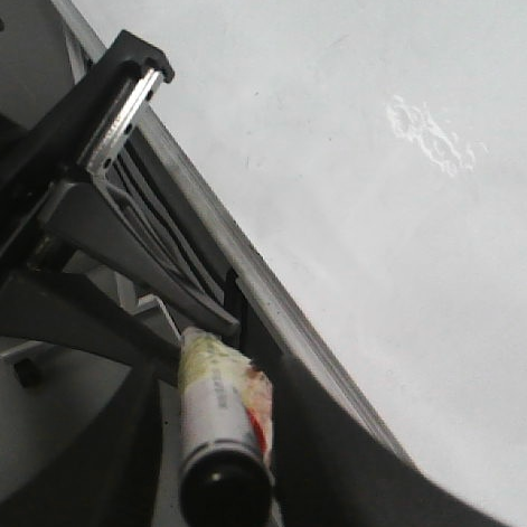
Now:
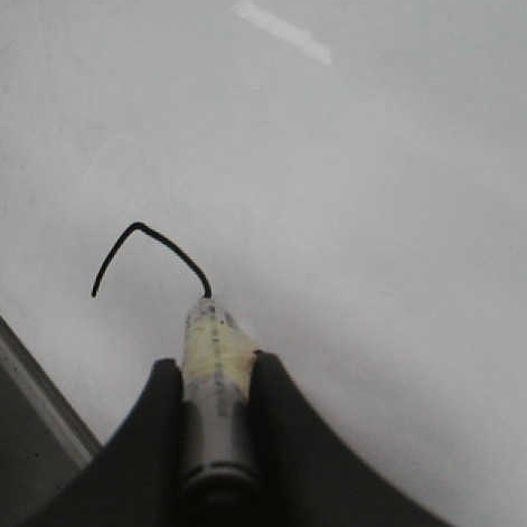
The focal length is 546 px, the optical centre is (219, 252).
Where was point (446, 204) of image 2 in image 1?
out of view
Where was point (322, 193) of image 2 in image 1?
out of view
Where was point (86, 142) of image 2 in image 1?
[410, 116]
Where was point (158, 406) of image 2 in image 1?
on the gripper
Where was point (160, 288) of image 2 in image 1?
[470, 244]
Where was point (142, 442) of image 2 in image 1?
on the gripper
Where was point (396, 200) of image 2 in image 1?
out of view
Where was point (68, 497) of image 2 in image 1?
on the gripper
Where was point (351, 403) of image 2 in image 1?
out of view
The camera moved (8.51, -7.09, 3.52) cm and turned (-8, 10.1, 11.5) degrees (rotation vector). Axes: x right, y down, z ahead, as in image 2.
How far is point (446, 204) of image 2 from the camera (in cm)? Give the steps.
Match in image 1: out of view, so can't triangulate
Estimated depth: about 15.5 cm
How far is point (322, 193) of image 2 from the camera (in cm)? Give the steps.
Match in image 1: out of view, so can't triangulate
Estimated depth: about 17.6 cm
